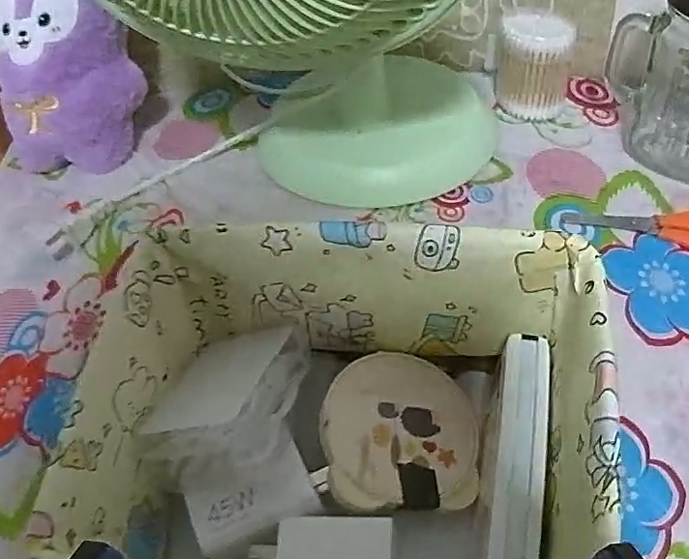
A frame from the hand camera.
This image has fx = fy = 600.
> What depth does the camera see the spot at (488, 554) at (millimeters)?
Roughly 199 mm.
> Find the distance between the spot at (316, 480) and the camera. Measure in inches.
Roughly 9.7 in.
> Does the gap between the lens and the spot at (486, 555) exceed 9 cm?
Yes.
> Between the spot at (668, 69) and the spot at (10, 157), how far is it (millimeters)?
Roughly 557 mm.
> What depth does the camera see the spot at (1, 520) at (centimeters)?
Roughly 27.8 cm.
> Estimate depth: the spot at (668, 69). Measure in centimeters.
Roughly 33.5 cm.
